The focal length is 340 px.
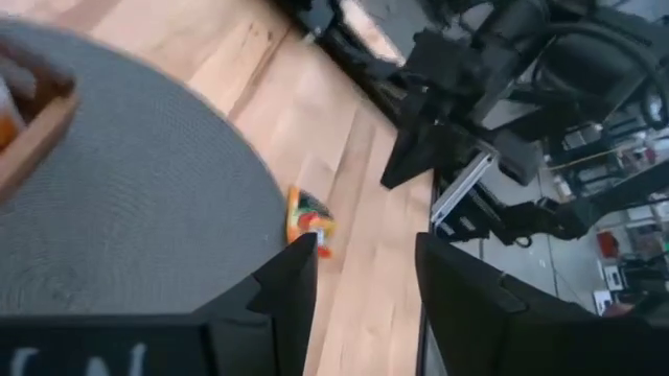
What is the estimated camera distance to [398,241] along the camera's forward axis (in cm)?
46.0

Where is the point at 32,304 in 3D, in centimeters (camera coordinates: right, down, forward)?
(-17.2, 6.4, 19.0)

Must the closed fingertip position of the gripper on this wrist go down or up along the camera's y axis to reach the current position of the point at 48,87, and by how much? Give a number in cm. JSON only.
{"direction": "up", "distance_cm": 7.5}

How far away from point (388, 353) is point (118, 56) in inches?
15.26

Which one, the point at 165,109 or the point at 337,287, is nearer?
the point at 165,109

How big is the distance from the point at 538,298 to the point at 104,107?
291 mm

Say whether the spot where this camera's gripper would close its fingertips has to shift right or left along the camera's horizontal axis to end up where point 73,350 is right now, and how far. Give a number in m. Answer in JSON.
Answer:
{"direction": "left", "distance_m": 0.038}

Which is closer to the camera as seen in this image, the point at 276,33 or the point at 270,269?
the point at 270,269

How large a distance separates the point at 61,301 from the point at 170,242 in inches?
2.82

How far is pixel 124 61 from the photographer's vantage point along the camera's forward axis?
0.881 ft

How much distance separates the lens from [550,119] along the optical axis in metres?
0.470

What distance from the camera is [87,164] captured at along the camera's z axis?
229 millimetres

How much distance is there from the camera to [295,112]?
394 millimetres

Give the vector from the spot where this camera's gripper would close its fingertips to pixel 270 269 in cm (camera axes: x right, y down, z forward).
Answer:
(-2.6, -0.1, -3.2)

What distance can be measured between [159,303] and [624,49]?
38.7 cm

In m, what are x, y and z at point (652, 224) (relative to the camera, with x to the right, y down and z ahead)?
(4.215, 0.440, 4.473)

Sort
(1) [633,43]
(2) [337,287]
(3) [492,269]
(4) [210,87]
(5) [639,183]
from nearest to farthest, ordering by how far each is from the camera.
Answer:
1. (3) [492,269]
2. (1) [633,43]
3. (4) [210,87]
4. (2) [337,287]
5. (5) [639,183]

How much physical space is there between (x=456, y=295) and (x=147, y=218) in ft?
0.779

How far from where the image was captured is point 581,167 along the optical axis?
14.869ft

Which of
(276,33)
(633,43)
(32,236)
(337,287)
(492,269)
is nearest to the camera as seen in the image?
(492,269)

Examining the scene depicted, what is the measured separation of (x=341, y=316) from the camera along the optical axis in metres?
0.348

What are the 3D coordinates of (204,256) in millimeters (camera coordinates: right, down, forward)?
(-105, 52, 267)

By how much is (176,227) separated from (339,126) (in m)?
0.251

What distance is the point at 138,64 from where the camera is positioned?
10.84 inches

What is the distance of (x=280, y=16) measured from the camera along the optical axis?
430 mm

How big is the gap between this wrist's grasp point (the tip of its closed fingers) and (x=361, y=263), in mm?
292
